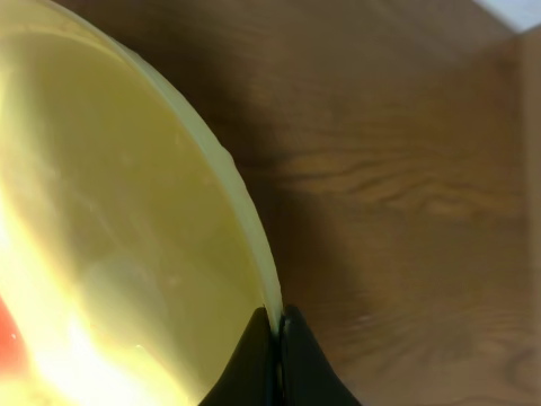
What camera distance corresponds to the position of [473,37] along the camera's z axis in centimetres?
55.9

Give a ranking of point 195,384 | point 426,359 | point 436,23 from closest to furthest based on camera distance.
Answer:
1. point 195,384
2. point 426,359
3. point 436,23

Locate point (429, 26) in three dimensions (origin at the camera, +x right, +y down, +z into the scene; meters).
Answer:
(0.220, -0.243, 0.500)

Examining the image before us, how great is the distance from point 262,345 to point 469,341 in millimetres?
499

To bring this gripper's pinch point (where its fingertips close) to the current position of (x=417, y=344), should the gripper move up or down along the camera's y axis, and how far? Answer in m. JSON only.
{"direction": "down", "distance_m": 0.127}

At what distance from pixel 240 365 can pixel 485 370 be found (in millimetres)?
545

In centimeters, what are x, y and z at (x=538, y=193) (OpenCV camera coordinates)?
(42.7, -1.5, 58.1)

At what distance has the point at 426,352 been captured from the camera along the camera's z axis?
16.73 inches

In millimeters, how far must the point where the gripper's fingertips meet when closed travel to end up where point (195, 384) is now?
44

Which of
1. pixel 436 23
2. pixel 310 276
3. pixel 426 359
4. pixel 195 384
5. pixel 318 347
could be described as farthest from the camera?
pixel 436 23

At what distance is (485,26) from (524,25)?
0.096 m

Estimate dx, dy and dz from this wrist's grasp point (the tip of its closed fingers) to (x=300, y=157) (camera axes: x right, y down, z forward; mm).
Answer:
(30, -79, 263)

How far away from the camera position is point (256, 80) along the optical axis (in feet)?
1.113

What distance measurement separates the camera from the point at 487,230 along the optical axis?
1.713 ft

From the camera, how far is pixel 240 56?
333 mm

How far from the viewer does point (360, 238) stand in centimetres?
38.8

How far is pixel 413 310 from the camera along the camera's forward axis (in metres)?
0.420

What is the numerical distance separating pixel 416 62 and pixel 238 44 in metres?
0.264

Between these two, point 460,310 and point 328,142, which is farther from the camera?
point 460,310

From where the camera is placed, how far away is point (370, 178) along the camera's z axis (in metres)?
0.406

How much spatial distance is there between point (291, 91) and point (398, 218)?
0.191 metres

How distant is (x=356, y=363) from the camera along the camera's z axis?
36.7cm

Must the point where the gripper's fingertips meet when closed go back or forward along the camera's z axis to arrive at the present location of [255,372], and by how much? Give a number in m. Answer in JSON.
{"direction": "back", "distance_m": 0.032}

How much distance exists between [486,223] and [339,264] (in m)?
0.285

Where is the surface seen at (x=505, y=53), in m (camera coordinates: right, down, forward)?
(0.392, -0.249, 0.606)

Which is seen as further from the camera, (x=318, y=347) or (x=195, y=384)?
(x=195, y=384)

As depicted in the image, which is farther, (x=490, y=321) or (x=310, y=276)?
(x=490, y=321)
